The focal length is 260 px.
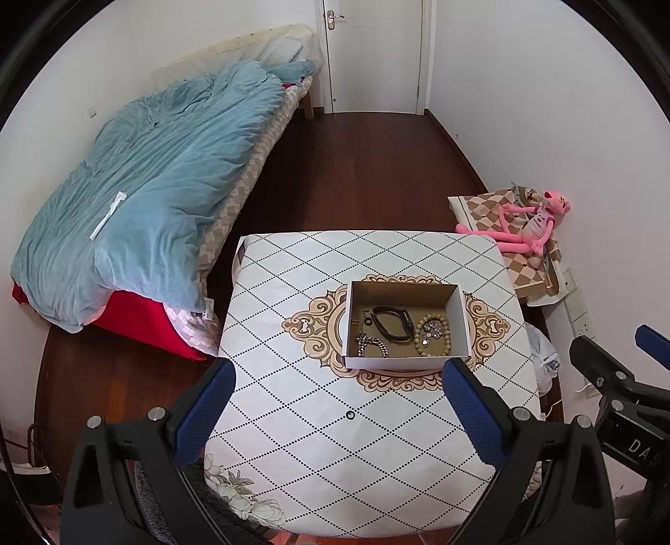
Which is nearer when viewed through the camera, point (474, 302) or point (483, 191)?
point (474, 302)

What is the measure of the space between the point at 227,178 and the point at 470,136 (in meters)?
1.469

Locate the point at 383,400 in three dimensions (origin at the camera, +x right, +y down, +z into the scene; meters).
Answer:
(0.070, 0.176, 0.361)

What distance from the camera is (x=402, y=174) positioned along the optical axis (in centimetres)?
141.5

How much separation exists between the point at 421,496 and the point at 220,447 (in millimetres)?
322

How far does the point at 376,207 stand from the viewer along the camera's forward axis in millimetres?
1255

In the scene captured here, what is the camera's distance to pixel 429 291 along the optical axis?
40.2 centimetres

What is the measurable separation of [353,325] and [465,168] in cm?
153.2

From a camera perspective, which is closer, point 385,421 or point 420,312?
point 385,421

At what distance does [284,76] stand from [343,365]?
1772mm

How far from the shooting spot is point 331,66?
1614mm

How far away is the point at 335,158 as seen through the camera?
153.7 cm

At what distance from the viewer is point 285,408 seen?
36.1 cm

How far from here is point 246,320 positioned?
0.447m

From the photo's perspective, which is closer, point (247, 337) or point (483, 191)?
point (247, 337)

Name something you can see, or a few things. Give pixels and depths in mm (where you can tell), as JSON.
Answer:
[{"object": "open cardboard box", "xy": [405, 362], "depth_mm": 340}, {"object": "black wristband", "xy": [391, 323], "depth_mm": 428}, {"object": "silver chain", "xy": [372, 346]}, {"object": "table", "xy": [318, 452], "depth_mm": 321}, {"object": "wooden bead bracelet", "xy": [433, 333]}, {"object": "blue duvet", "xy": [147, 189], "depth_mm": 436}]

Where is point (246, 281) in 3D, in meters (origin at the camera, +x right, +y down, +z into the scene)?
(-0.181, -0.006, 0.494)

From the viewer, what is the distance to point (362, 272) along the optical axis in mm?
491
